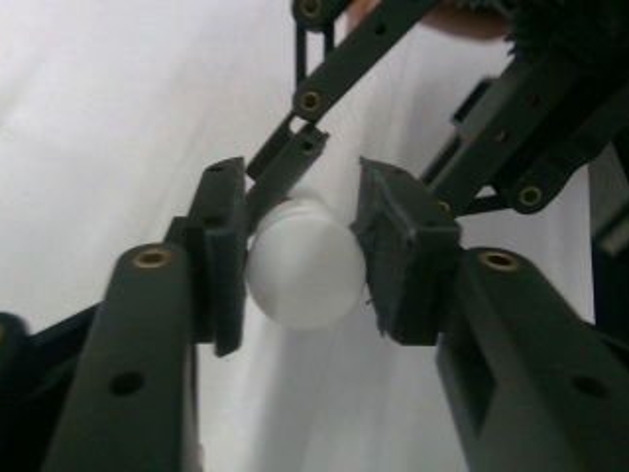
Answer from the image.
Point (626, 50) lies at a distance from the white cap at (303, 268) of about 0.094 meters.
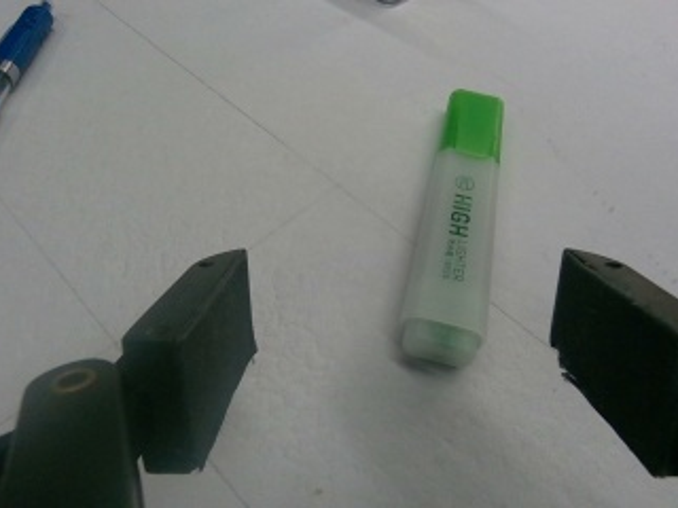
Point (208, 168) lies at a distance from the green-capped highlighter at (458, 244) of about 0.099 meters.
